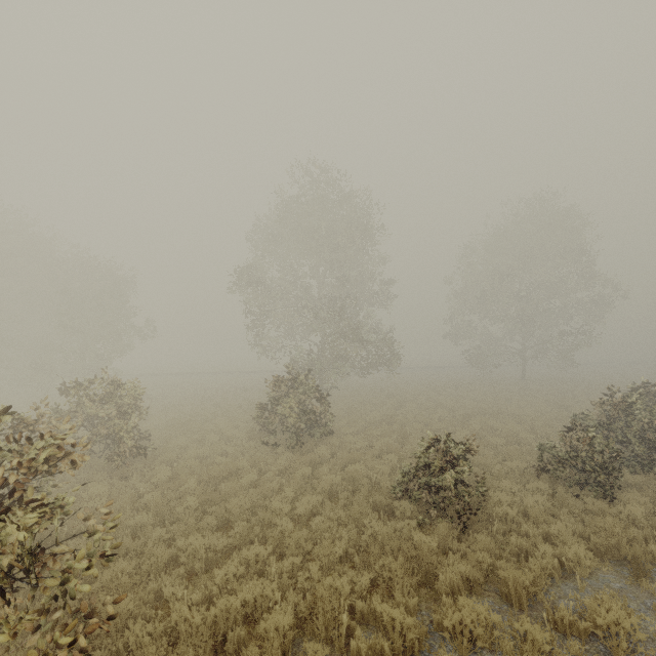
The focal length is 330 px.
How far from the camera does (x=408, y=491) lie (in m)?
9.01

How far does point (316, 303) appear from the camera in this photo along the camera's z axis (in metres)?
27.3

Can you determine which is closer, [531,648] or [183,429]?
[531,648]

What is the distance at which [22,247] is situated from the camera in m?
27.3

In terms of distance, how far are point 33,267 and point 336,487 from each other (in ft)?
102

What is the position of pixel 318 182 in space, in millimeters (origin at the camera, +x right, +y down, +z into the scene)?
(-663, -9880, 22344)

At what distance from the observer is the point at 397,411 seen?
20266 millimetres

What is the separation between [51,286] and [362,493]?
31130mm

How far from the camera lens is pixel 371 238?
86.3 ft

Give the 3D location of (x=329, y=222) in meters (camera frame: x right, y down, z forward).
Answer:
(0.12, -8.07, 25.19)

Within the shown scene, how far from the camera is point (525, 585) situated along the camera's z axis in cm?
579

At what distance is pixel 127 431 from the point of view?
1155cm

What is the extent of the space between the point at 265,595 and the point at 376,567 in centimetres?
216

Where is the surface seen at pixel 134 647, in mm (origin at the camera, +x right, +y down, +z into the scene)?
(-2807, 4639, 4766)

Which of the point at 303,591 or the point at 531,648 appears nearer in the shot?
the point at 531,648

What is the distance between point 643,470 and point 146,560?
14.2 metres

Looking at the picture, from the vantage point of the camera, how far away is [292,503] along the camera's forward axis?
9188 mm

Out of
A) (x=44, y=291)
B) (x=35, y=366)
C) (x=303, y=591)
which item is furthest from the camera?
(x=44, y=291)

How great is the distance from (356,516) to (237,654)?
12.7ft

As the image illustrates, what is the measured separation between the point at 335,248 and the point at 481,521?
19184 mm

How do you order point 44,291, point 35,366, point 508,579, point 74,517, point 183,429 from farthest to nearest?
point 44,291 > point 35,366 > point 183,429 > point 74,517 > point 508,579

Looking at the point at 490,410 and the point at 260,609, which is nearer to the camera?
the point at 260,609

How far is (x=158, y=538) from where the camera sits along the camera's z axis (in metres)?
7.68
